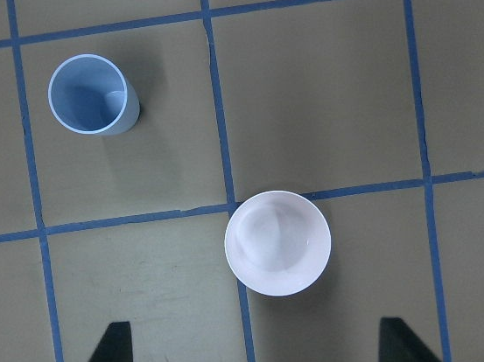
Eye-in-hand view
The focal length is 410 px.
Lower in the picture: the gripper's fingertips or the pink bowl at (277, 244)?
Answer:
In the picture, the gripper's fingertips appear lower than the pink bowl at (277, 244).
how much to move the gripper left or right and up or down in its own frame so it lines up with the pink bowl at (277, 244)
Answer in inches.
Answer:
It's 2.2 in to the right and 2.2 in down.
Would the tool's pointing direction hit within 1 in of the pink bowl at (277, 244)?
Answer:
No
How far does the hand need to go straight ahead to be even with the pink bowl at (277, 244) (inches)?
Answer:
The pink bowl at (277, 244): 13.4 in.
